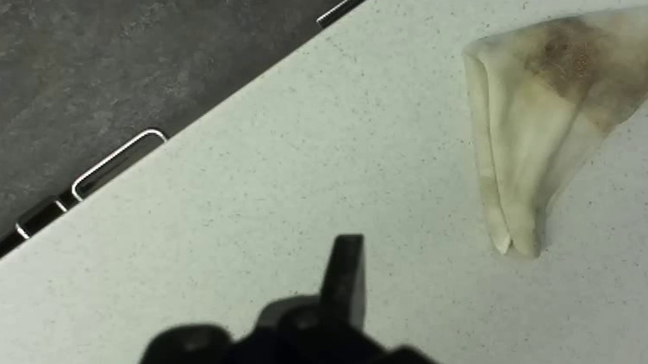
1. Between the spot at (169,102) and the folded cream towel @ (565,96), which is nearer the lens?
the folded cream towel @ (565,96)
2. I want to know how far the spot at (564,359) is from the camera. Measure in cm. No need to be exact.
around 58 centimeters
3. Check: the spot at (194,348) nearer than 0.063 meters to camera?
no
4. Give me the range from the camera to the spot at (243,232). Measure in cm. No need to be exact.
around 55 centimeters
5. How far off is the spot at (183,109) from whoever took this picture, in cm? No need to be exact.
around 147 centimeters
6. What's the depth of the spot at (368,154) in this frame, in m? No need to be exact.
around 0.53 meters
